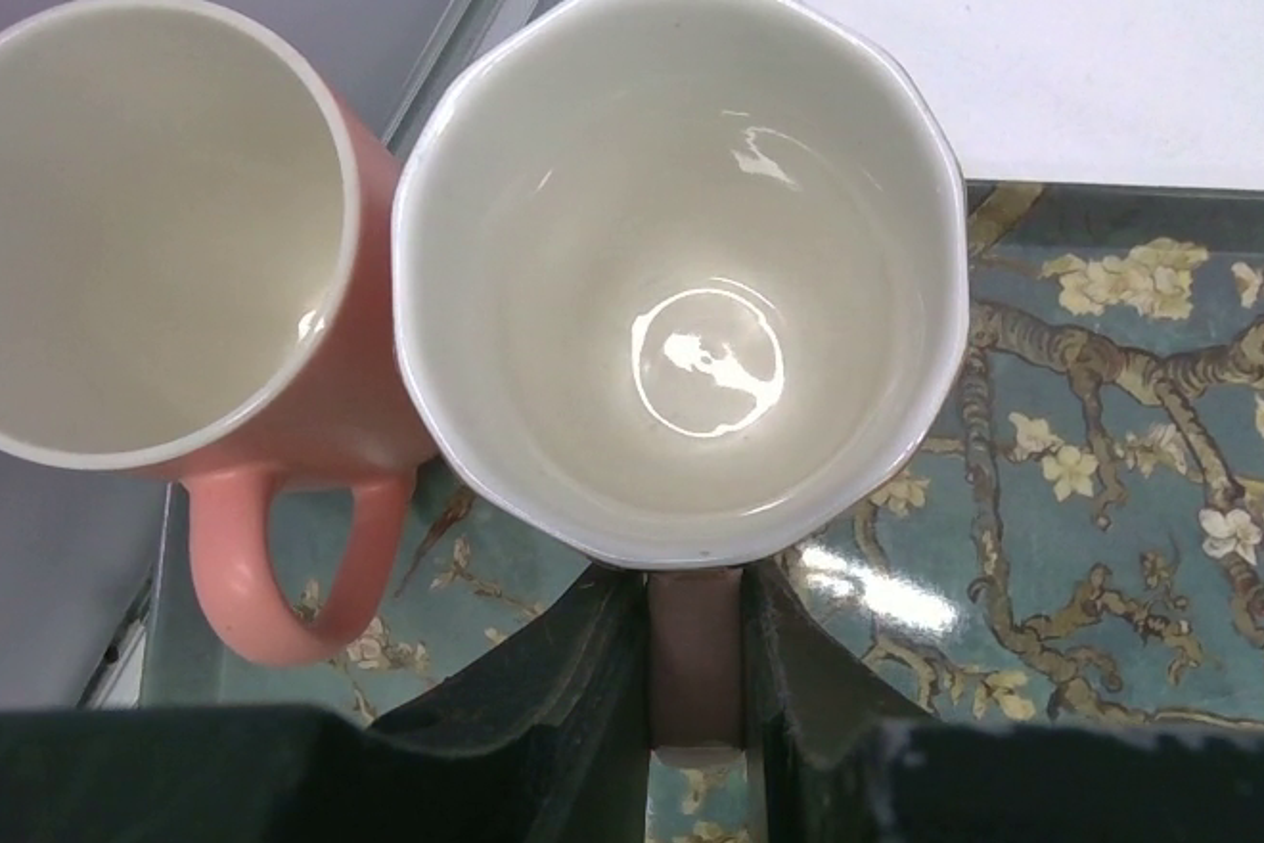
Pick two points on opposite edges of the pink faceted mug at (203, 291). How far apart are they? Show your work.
Real size ≈ 7.2 cm
Endpoints: (61, 467), (349, 113)
Size in pixels = √((349 − 61)² + (467 − 113)²) = 456 px
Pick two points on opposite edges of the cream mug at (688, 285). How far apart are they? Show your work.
Real size ≈ 7.7 cm
Endpoints: (395, 285), (966, 285)
Size in pixels = 966 − 395 = 571 px
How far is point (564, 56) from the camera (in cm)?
11.9
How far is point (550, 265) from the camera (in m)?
0.132
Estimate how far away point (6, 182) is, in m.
0.144
